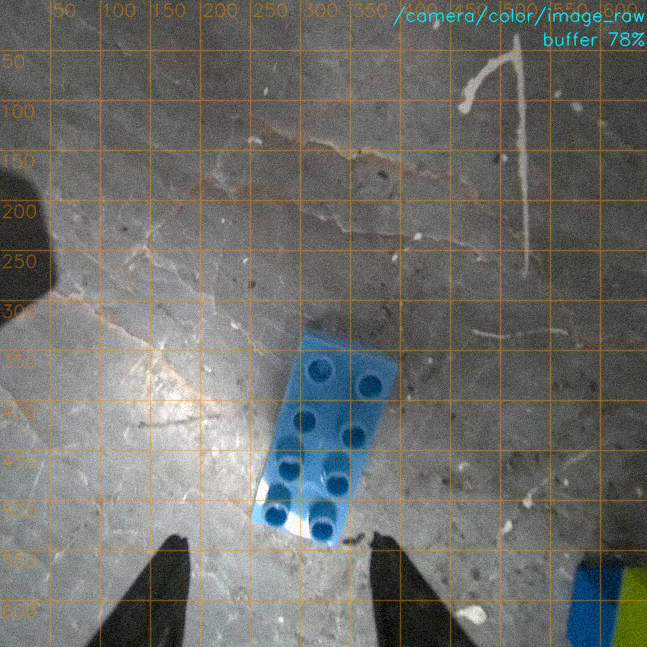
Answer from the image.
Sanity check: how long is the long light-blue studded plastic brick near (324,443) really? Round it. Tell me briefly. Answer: Approximately 6 centimetres.
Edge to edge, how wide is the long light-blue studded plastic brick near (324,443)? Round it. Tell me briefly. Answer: About 3 centimetres across.
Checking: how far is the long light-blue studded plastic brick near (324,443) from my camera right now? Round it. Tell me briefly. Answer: About 12 centimetres.
